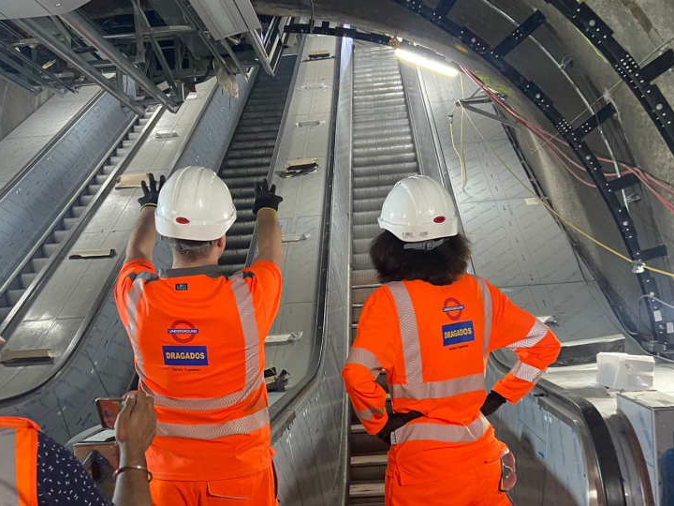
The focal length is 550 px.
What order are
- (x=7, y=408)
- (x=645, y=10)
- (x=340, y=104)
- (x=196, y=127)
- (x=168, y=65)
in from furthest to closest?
(x=340, y=104) > (x=196, y=127) > (x=168, y=65) > (x=7, y=408) > (x=645, y=10)

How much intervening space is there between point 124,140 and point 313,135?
355 cm

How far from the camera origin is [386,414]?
225 cm

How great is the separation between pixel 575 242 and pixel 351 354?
186 inches

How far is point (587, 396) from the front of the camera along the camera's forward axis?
3.08 m

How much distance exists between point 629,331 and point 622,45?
2.46 meters

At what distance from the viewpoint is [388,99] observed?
457 inches

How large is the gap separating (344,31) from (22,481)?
633 centimetres

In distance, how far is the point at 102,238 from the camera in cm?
684

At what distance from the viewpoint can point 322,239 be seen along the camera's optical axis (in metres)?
6.22

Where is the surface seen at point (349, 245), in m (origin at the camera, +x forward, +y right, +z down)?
(7.30, 0.17, -0.11)

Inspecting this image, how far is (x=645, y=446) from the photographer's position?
2293mm

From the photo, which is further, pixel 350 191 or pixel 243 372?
pixel 350 191

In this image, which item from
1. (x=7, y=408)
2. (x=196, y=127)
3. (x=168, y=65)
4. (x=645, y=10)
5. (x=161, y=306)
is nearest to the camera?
(x=161, y=306)

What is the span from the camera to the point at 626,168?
447cm

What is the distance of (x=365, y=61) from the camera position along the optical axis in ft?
45.9

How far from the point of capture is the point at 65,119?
9220 millimetres

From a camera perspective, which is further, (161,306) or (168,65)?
(168,65)

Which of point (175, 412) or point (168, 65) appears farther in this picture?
point (168, 65)

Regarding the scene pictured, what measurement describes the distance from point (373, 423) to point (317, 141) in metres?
7.50

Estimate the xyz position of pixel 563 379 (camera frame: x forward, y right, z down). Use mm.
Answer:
(3781, 1535, 862)

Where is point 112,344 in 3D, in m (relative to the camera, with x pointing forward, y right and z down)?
(5.74, -2.36, 0.96)

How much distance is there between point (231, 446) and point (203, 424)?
0.13 m
